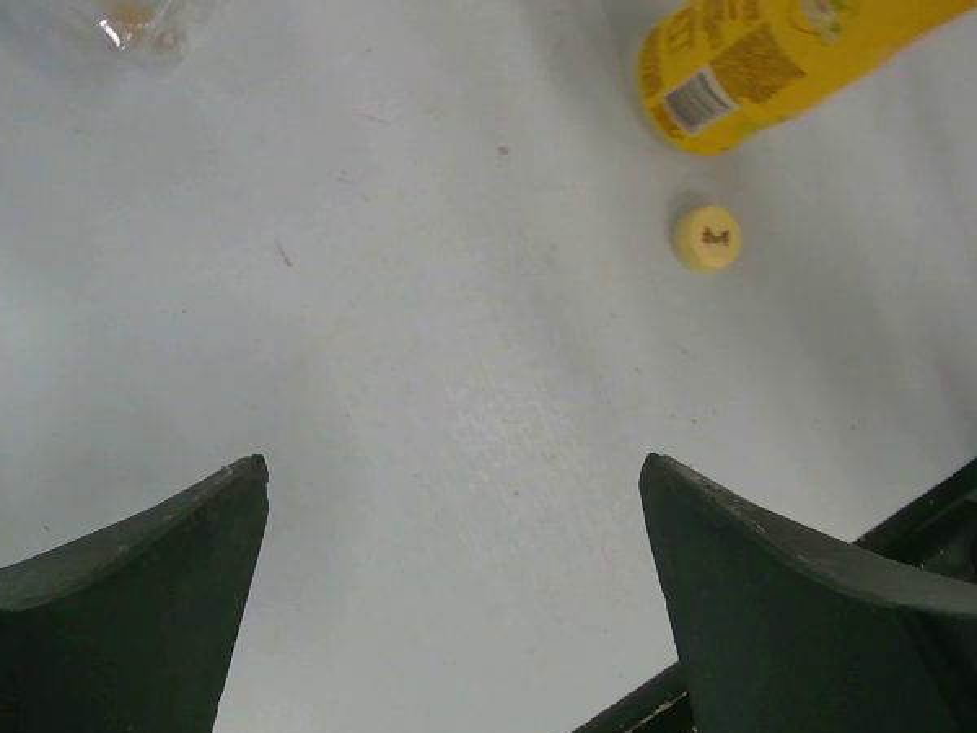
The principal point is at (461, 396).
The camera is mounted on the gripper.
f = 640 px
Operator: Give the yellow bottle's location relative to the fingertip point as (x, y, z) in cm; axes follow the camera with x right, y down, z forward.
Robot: (10.6, -14.5, 9.6)
